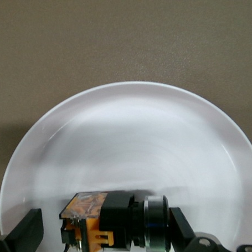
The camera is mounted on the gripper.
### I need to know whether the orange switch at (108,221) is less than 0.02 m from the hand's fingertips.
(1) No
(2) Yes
(1) No

